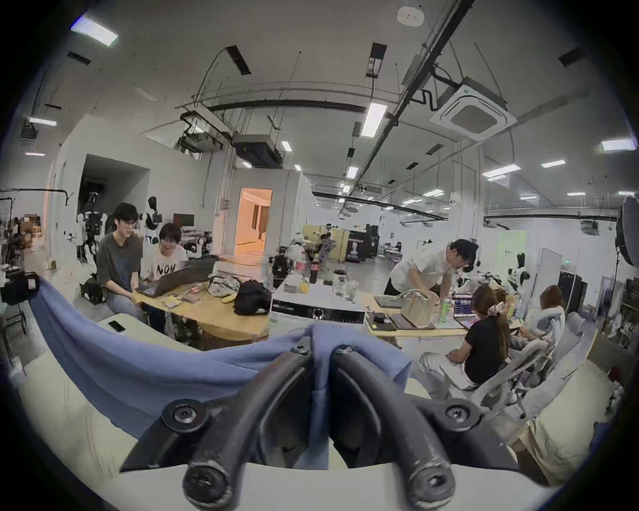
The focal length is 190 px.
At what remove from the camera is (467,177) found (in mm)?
4591

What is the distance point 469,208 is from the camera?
470.7cm

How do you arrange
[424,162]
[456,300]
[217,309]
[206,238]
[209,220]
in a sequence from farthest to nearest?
[424,162]
[209,220]
[206,238]
[456,300]
[217,309]

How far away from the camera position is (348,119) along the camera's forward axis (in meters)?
5.135

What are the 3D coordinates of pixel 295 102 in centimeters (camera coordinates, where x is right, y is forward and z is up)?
(-45.7, 276.5, 286.4)

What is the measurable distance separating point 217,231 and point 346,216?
5.131 metres

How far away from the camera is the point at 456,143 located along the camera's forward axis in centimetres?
457.6

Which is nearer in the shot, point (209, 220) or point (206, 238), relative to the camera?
point (206, 238)

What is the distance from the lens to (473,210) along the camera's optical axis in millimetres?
4672

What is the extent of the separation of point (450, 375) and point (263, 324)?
1110mm

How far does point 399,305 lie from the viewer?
4.649 ft

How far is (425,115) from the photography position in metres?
3.864

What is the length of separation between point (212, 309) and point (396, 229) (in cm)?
783.1

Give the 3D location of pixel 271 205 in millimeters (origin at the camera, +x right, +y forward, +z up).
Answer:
(-1534, 5828, 1612)

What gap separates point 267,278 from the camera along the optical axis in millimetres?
2438

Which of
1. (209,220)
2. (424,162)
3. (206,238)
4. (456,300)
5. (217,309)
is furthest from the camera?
(424,162)

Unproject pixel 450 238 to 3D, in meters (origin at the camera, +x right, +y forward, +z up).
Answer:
(4.310, 5.281, 0.579)

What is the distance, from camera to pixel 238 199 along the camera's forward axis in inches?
227.27

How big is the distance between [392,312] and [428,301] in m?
0.301

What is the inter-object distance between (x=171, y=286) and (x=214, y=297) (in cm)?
31.8

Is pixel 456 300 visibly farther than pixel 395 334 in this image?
Yes

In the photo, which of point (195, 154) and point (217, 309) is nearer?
point (217, 309)

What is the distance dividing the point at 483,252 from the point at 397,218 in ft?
12.676
